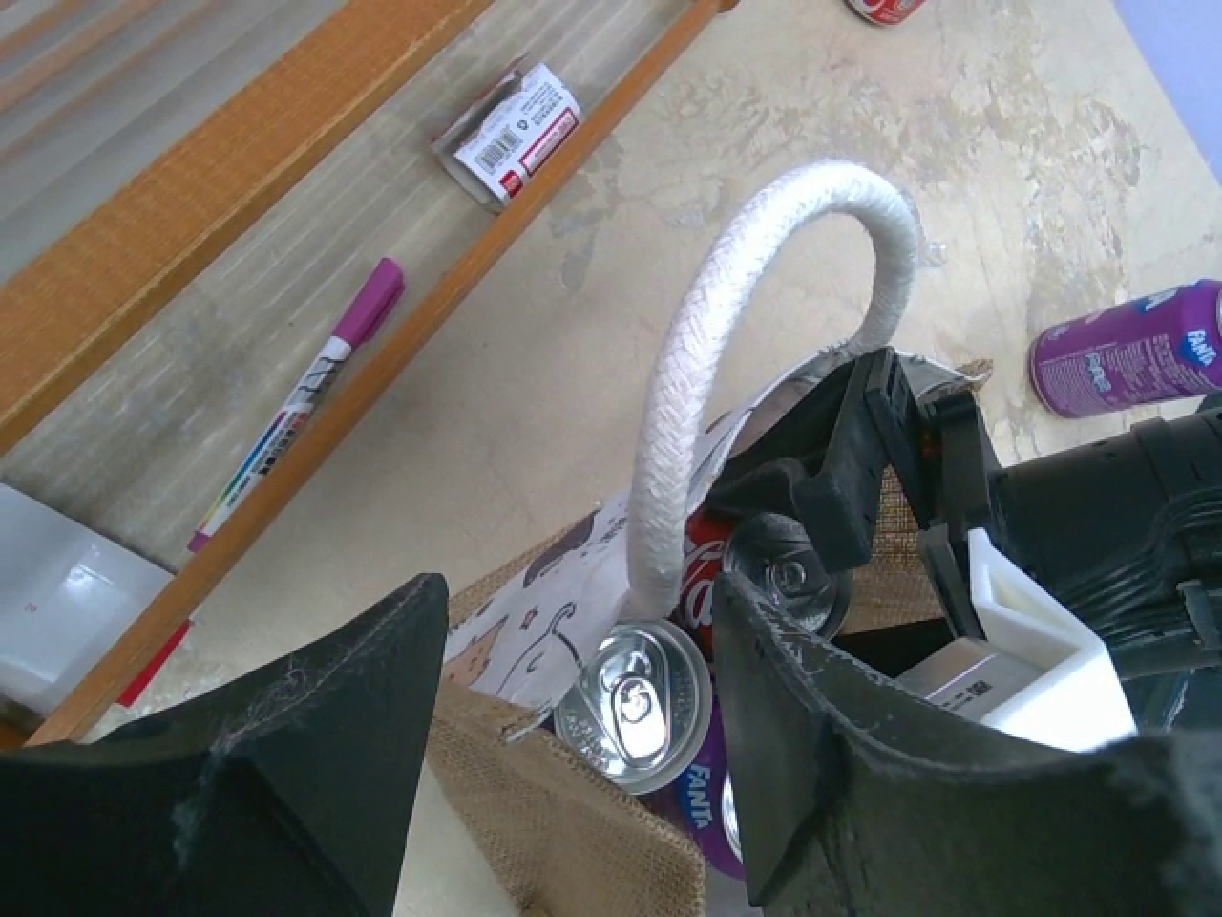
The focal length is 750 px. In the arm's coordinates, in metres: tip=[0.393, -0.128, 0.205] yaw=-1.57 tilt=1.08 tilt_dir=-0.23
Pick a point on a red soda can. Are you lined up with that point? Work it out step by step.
Red soda can: at (707, 530)
Going straight down, the gripper lands at: (579, 589)
Error right in the image ≈ 0.076 m
Error up in the image ≈ 0.024 m
Image right, in the arm's axes = (cos(yaw), sin(yaw)) = (cos(-1.57), sin(-1.57)) = (0.001, -1.000)
Image up, in the arm's axes = (-sin(yaw), cos(yaw)) = (1.000, 0.001)
Move = error right × image right + error up × image up = 0.076 × (0.001, -1.000) + 0.024 × (1.000, 0.001) = (0.024, -0.076) m
Target = tip + move = (0.393, -0.128) + (0.024, -0.076) = (0.417, -0.204) m
Length of the move = √(0.024² + (-0.076)²) = 0.080 m
Lined up (within 0.02 m)? 0.080 ≥ 0.02, so no
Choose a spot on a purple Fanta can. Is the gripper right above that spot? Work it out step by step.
Purple Fanta can: at (1142, 352)
Going straight down, the gripper lands at: (579, 589)
Error right in the image ≈ 0.388 m
Error up in the image ≈ 0.143 m
Image right, in the arm's axes = (cos(yaw), sin(yaw)) = (cos(-1.57), sin(-1.57)) = (0.001, -1.000)
Image up, in the arm's axes = (-sin(yaw), cos(yaw)) = (1.000, 0.001)
Move = error right × image right + error up × image up = 0.388 × (0.001, -1.000) + 0.143 × (1.000, 0.001) = (0.143, -0.388) m
Target = tip + move = (0.393, -0.128) + (0.143, -0.388) = (0.536, -0.516) m
Length of the move = √(0.143² + (-0.388)²) = 0.414 m
Lined up (within 0.02 m)? 0.414 ≥ 0.02, so no
